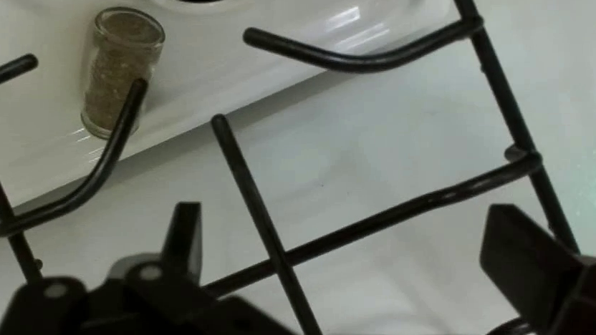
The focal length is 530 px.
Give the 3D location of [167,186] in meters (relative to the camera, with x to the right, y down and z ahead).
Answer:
(-0.112, 0.016, 0.438)

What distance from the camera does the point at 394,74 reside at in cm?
44.0

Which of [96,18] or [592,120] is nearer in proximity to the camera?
[96,18]

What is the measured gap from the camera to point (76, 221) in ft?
1.448

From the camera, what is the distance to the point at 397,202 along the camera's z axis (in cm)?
39.0

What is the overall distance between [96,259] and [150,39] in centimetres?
20.4

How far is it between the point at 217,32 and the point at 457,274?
22.8cm

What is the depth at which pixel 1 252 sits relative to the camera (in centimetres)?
44.4

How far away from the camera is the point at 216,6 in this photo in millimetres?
342

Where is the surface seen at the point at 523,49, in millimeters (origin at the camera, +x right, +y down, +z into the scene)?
(172, -92, 426)

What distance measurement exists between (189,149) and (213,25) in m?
0.131

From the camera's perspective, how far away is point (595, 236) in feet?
1.159

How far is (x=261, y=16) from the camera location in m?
0.361

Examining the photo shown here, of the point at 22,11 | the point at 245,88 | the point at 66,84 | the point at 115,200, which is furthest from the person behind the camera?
the point at 115,200

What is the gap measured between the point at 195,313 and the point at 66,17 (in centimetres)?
27.5

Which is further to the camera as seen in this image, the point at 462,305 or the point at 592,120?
the point at 592,120

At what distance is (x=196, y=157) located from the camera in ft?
1.457

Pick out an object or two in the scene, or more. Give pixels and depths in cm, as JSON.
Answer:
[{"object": "stove grate", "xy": [284, 259], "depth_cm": 21.6}]
